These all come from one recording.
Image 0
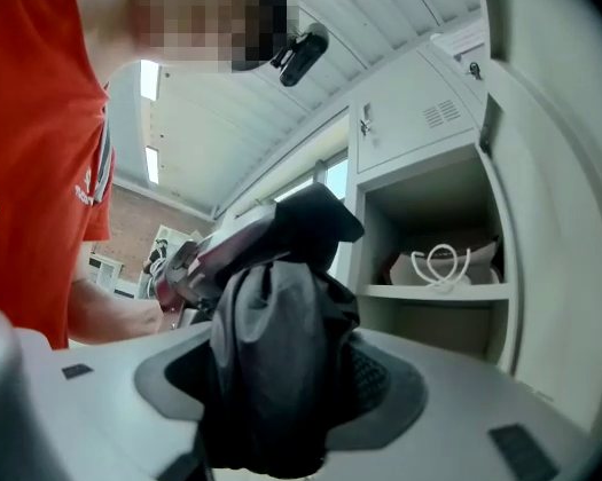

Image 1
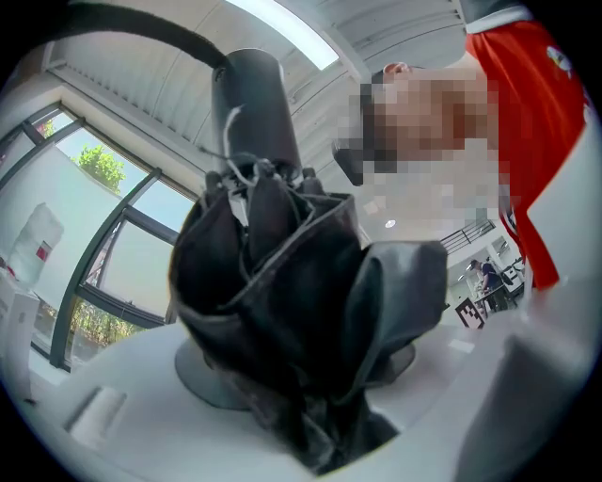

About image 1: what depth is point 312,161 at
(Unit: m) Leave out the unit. 1.72
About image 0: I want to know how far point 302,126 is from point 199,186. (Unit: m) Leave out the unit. 2.71
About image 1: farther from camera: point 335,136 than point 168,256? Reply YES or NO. YES
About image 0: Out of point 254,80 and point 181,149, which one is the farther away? point 181,149
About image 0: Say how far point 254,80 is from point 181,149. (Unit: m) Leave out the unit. 1.77
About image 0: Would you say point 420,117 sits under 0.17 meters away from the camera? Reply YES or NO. NO
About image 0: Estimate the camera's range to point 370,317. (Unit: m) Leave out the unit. 0.37
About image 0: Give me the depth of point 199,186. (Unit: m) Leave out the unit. 3.23
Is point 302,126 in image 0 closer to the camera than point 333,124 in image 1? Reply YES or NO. NO
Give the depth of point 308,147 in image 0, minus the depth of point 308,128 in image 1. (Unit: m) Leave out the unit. 0.31
